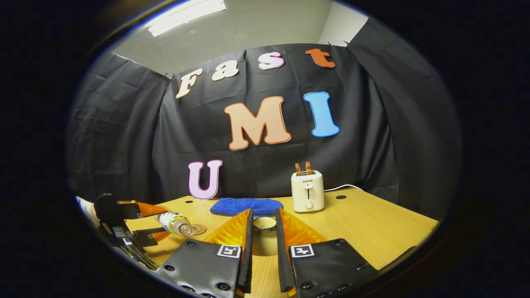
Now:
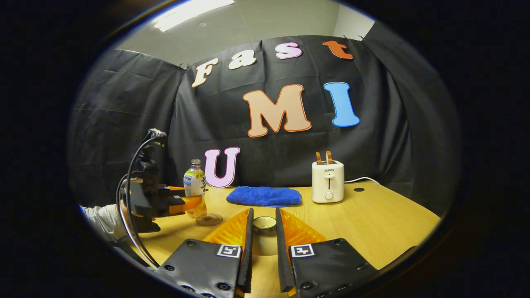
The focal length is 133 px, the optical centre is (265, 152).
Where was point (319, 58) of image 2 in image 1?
[300, 68]
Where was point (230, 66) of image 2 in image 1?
[213, 77]
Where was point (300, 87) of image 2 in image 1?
[280, 98]
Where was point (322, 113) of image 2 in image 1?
[302, 124]
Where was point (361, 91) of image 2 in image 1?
[341, 100]
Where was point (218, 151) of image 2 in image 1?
[201, 164]
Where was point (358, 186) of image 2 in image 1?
[340, 194]
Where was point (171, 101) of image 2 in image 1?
[156, 112]
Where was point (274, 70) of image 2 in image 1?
[255, 82]
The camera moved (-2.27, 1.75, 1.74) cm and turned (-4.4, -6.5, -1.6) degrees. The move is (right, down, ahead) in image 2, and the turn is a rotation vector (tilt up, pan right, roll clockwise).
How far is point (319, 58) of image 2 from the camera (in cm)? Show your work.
Match in image 1: (300, 68)
Lens distortion: too large to triangulate
Depth ≈ 65.0 cm
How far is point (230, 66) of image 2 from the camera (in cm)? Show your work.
Match in image 1: (213, 77)
Lens distortion: too large to triangulate
Depth ≈ 86.4 cm
